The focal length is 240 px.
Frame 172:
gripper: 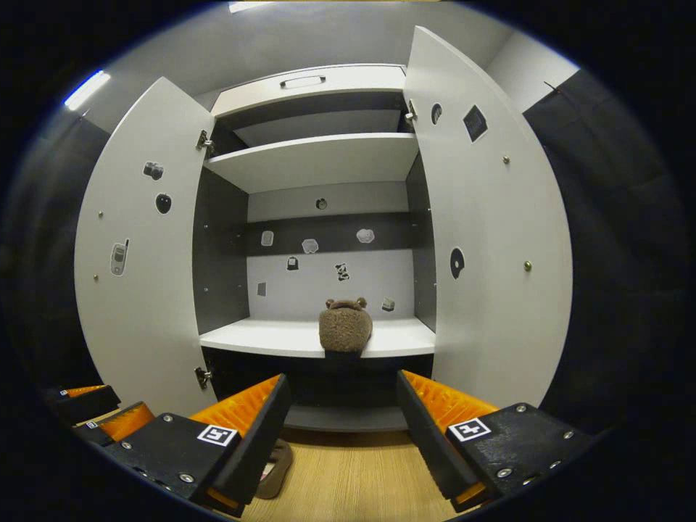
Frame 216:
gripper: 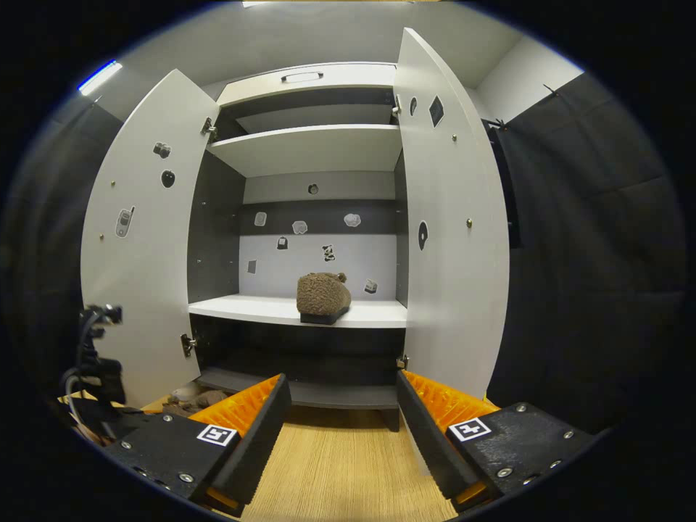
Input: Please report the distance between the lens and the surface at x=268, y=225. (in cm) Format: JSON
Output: {"value_cm": 70.5}
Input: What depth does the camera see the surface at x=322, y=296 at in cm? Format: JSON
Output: {"value_cm": 36.4}
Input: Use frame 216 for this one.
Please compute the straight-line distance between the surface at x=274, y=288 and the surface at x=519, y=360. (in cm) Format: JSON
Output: {"value_cm": 99.0}
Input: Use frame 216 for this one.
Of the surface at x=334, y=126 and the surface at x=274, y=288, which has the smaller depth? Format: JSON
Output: {"value": "surface at x=334, y=126"}
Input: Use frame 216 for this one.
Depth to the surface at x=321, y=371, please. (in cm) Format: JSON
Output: {"value_cm": 50.7}
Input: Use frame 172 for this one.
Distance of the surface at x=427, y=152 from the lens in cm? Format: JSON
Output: {"value_cm": 34.1}
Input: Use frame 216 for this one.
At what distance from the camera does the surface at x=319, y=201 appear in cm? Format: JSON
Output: {"value_cm": 70.4}
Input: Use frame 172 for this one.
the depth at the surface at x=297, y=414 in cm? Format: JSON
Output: {"value_cm": 37.6}
